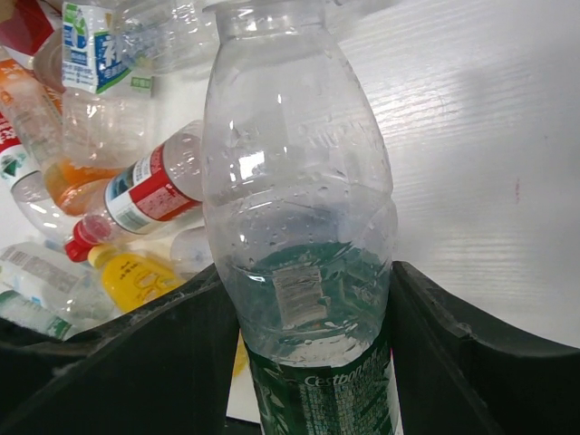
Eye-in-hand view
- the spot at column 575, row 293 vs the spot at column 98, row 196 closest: The spot at column 575, row 293.
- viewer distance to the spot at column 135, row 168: 0.342 m.
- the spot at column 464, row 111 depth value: 0.247 m.
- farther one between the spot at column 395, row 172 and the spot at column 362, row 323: The spot at column 395, row 172.
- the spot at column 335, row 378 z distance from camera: 0.112 m.
